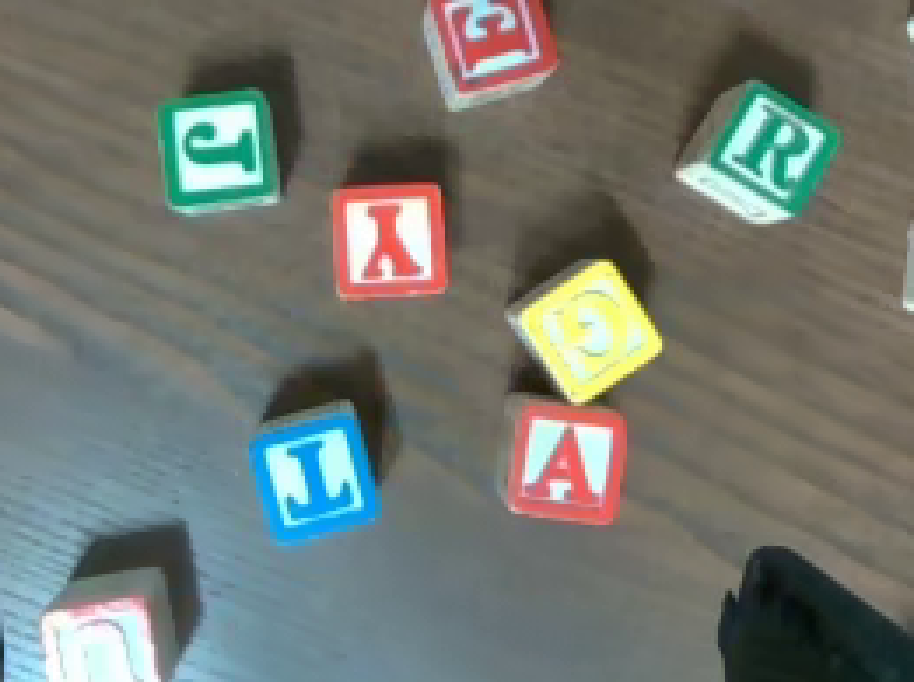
Measured across, the blue-lettered cube at (313, 452) comes to 3cm.
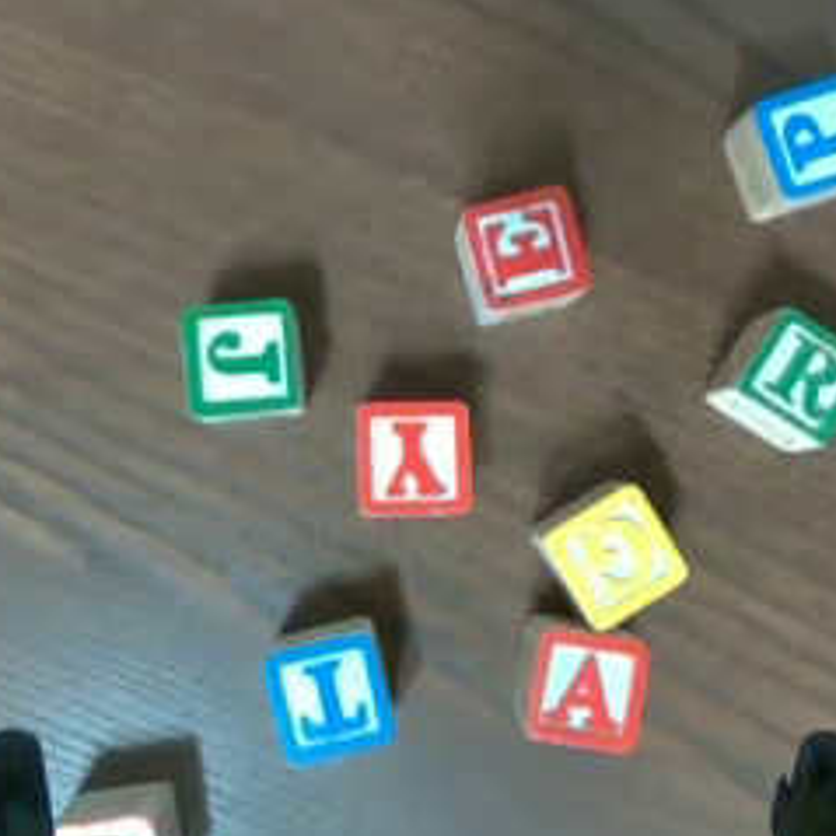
Measured across, the yellow cube at (603, 540) comes to 3cm.
